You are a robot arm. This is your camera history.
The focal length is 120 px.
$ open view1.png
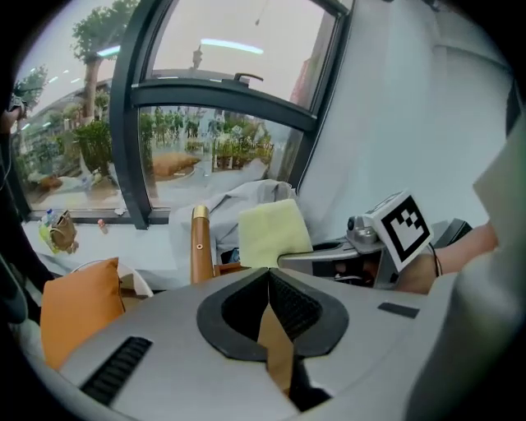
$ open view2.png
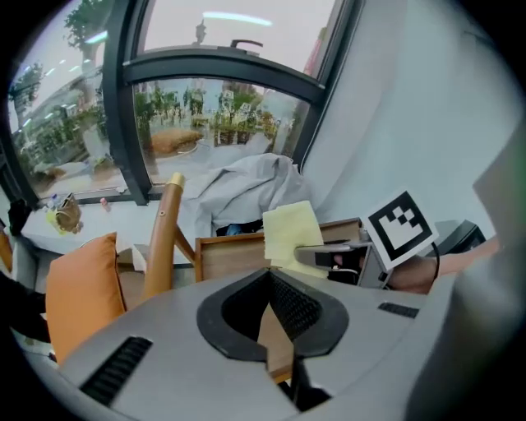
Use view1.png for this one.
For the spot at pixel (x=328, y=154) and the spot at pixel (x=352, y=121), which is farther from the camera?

spot at pixel (x=328, y=154)

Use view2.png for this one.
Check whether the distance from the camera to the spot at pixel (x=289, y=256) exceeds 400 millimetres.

No.

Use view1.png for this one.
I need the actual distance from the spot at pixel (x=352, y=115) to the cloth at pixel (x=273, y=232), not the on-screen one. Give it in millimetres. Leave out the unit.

614

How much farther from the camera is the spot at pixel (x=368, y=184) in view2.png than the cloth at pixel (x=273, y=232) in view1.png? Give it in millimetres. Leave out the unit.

314

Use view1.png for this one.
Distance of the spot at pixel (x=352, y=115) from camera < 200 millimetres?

No.

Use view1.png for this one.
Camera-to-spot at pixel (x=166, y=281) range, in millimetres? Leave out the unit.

491

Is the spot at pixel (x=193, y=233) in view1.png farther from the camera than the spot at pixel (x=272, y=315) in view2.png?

No.

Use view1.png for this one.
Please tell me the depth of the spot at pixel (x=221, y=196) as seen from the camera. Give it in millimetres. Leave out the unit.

596

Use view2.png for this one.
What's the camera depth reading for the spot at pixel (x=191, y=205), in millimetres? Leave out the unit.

547

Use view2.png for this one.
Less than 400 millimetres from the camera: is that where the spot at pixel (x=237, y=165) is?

No.

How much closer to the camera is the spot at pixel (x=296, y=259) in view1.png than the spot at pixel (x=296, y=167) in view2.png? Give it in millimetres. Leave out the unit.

417

